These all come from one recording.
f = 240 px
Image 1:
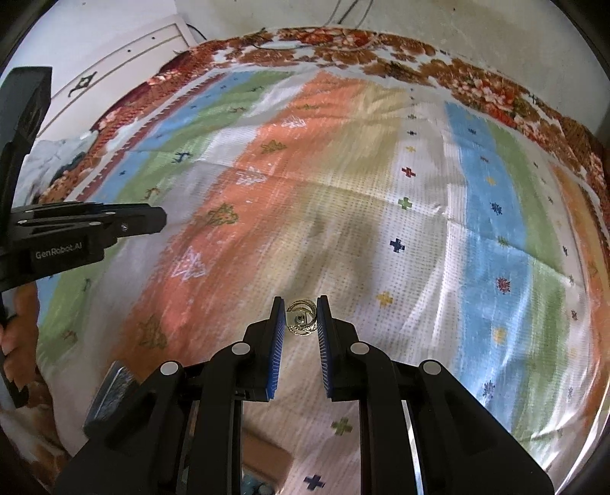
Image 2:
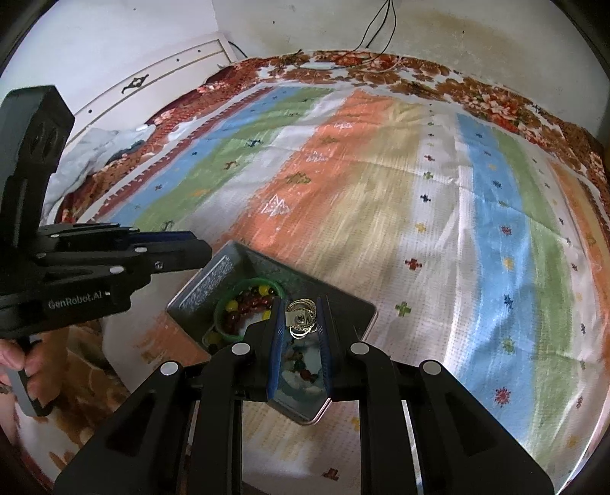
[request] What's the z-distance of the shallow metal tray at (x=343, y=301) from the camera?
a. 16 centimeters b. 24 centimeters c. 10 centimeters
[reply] a.
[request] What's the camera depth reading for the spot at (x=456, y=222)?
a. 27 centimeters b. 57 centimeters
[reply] a.
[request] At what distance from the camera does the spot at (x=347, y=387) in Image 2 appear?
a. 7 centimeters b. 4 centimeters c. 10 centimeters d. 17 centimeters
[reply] a.
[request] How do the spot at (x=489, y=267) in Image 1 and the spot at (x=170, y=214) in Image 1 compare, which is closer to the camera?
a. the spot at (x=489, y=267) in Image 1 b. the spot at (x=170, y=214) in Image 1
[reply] a.
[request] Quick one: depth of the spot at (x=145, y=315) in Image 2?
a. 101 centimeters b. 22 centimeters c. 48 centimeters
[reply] b.
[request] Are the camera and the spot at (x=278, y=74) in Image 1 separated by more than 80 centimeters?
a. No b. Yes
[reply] a.
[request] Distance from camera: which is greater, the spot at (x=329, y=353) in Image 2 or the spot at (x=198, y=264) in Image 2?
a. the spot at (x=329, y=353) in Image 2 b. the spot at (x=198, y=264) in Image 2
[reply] b.
